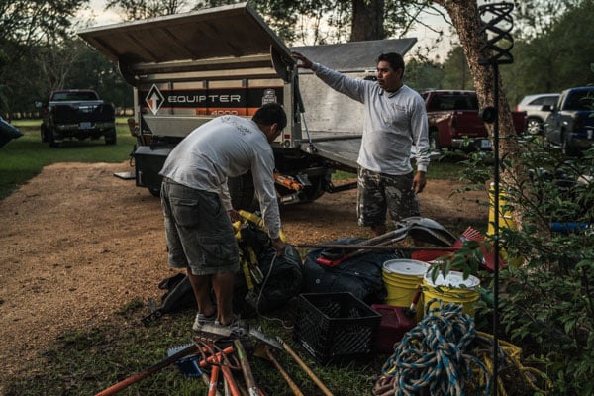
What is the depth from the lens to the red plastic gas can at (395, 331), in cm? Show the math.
Edge pixels: (384, 304), (384, 353)
Physical size parallel to the image plane ≈ 32.6 cm
Apparent size = 353 - 304 = 49 px
Focal length ≈ 550 px
Depth = focal length * physical size / apparent size = 550 * 32.6 / 49 = 365.9 cm
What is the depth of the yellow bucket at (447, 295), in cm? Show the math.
Edge pixels: (421, 293), (480, 293)
Physical size parallel to the image plane ≈ 37.7 cm
Apparent size = 480 - 421 = 59 px
Depth = focal length * physical size / apparent size = 550 * 37.7 / 59 = 351.4 cm
